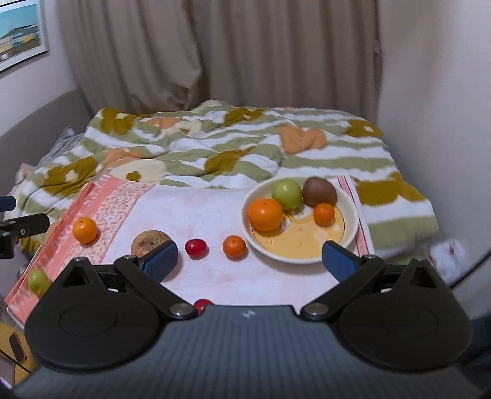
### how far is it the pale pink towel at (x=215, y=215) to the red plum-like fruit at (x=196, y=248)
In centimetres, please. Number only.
9.3

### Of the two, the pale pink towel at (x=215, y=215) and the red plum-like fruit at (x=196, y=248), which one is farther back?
pale pink towel

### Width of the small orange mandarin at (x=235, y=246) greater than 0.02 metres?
yes

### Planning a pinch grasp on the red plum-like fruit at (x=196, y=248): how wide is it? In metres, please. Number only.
0.035

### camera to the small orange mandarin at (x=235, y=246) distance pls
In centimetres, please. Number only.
33.9

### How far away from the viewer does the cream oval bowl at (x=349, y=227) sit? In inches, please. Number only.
13.6

